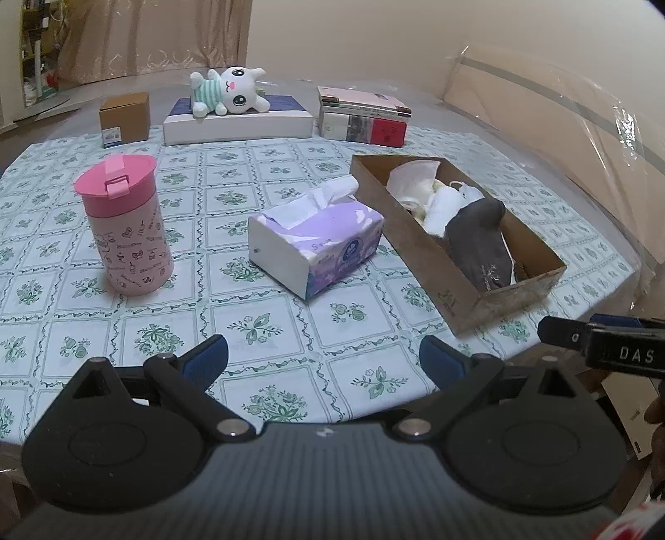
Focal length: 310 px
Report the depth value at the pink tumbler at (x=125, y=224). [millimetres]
Maybe 257mm.

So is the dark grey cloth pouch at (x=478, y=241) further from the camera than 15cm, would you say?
yes

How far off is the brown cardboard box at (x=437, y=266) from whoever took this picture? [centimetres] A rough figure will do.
Depth: 35cm.

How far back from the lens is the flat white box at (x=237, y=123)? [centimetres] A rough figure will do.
Maybe 65cm.

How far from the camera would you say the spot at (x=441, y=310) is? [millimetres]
I'd estimate 349mm.

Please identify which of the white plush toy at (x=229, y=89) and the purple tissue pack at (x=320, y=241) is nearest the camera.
The purple tissue pack is closest.

